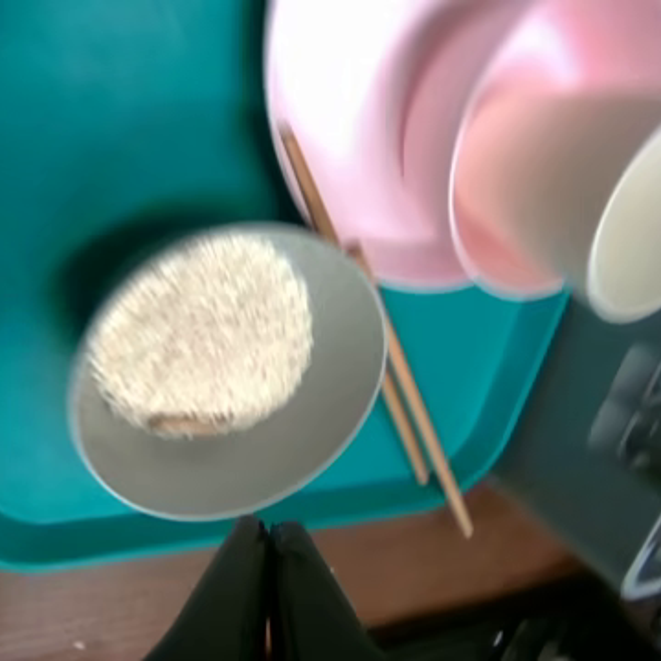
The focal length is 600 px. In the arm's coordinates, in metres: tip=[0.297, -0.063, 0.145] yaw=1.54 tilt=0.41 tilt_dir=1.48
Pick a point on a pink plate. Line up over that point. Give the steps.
Pink plate: pixel (588, 44)
Spot straight below the gripper: (104, 247)
Error right in the picture ≈ 0.199 m
Error up in the picture ≈ 0.068 m
Picture right, in the arm's axes = (cos(yaw), sin(yaw)) = (cos(1.54), sin(1.54)) = (0.031, 1.000)
Picture up, in the arm's axes = (-sin(yaw), cos(yaw)) = (-1.000, 0.031)
Move = error right · picture right + error up · picture up = 0.199 · (0.031, 1.000) + 0.068 · (-1.000, 0.031) = (-0.062, 0.201) m
Goal = tip + move = (0.297, -0.063) + (-0.062, 0.201) = (0.235, 0.138) m
Distance to move = √((-0.062)² + 0.201²) = 0.210 m
Lined up to begin with (within 0.02 m)? 0.210 ≥ 0.02, so no
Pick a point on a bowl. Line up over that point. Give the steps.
Bowl: pixel (208, 478)
Spot straight below the gripper: (104, 247)
Error right in the picture ≈ 0.027 m
Error up in the picture ≈ -0.095 m
Picture right, in the arm's axes = (cos(yaw), sin(yaw)) = (cos(1.54), sin(1.54)) = (0.031, 1.000)
Picture up, in the arm's axes = (-sin(yaw), cos(yaw)) = (-1.000, 0.031)
Move = error right · picture right + error up · picture up = 0.027 · (0.031, 1.000) + (-0.095) · (-1.000, 0.031) = (0.096, 0.024) m
Goal = tip + move = (0.297, -0.063) + (0.096, 0.024) = (0.393, -0.039) m
Distance to move = √(0.096² + 0.024²) = 0.099 m
Lined up to begin with (within 0.02 m)? 0.099 ≥ 0.02, so no
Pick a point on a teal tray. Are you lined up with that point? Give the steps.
Teal tray: pixel (90, 145)
Spot straight below the gripper: (104, 247)
Error right in the picture ≈ 0.000 m
Error up in the picture ≈ 0.037 m
Picture right, in the arm's axes = (cos(yaw), sin(yaw)) = (cos(1.54), sin(1.54)) = (0.031, 1.000)
Picture up, in the arm's axes = (-sin(yaw), cos(yaw)) = (-1.000, 0.031)
Move = error right · picture right + error up · picture up = 0.000 · (0.031, 1.000) + 0.037 · (-1.000, 0.031) = (-0.037, 0.001) m
Goal = tip + move = (0.297, -0.063) + (-0.037, 0.001) = (0.260, -0.062) m
Distance to move = √((-0.037)² + 0.001²) = 0.037 m
Lined up (within 0.02 m)? 0.037 ≥ 0.02, so no
